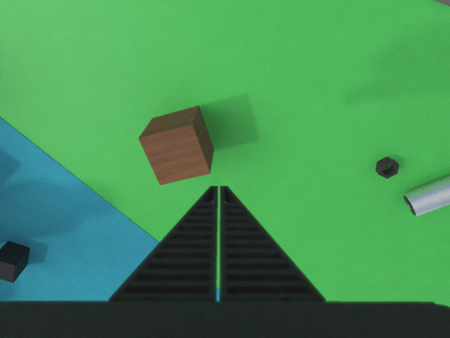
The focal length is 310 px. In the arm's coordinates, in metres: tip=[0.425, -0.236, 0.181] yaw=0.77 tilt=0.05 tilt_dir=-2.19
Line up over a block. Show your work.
Block: at (13, 260)
Spot straight below the gripper: (225, 126)
Error right in the picture ~ -0.178 m
Error up in the picture ~ -0.122 m
Picture right, in the arm's axes = (cos(yaw), sin(yaw)) = (cos(0.77), sin(0.77)) = (0.718, 0.696)
Picture up, in the arm's axes = (-sin(yaw), cos(yaw)) = (-0.696, 0.718)
Move = error right * picture right + error up * picture up = -0.178 * (0.718, 0.696) + (-0.122) * (-0.696, 0.718) = (-0.043, -0.211) m
New position = tip + move = (0.425, -0.236) + (-0.043, -0.211) = (0.382, -0.447) m
Distance to move = sqrt((-0.043)**2 + (-0.211)**2) = 0.215 m
Lined up to begin with (within 0.02 m)? 0.215 >= 0.02, so no
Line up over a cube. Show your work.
Cube: at (178, 146)
Spot straight below the gripper: (225, 126)
Error right in the picture ~ -0.027 m
Error up in the picture ~ 0.000 m
Picture right, in the arm's axes = (cos(yaw), sin(yaw)) = (cos(0.77), sin(0.77)) = (0.718, 0.696)
Picture up, in the arm's axes = (-sin(yaw), cos(yaw)) = (-0.696, 0.718)
Move = error right * picture right + error up * picture up = -0.027 * (0.718, 0.696) + 0.000 * (-0.696, 0.718) = (-0.019, -0.019) m
New position = tip + move = (0.425, -0.236) + (-0.019, -0.019) = (0.406, -0.255) m
Distance to move = sqrt((-0.019)**2 + (-0.019)**2) = 0.027 m
Lined up to begin with (within 0.02 m)? 0.027 >= 0.02, so no
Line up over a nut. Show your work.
Nut: at (389, 171)
Spot straight below the gripper: (225, 126)
Error right in the picture ~ 0.120 m
Error up in the picture ~ -0.030 m
Picture right, in the arm's axes = (cos(yaw), sin(yaw)) = (cos(0.77), sin(0.77)) = (0.718, 0.696)
Picture up, in the arm's axes = (-sin(yaw), cos(yaw)) = (-0.696, 0.718)
Move = error right * picture right + error up * picture up = 0.120 * (0.718, 0.696) + (-0.030) * (-0.696, 0.718) = (0.107, 0.062) m
New position = tip + move = (0.425, -0.236) + (0.107, 0.062) = (0.532, -0.174) m
Distance to move = sqrt(0.107**2 + 0.062**2) = 0.124 m
Lined up to begin with (within 0.02 m)? 0.124 >= 0.02, so no
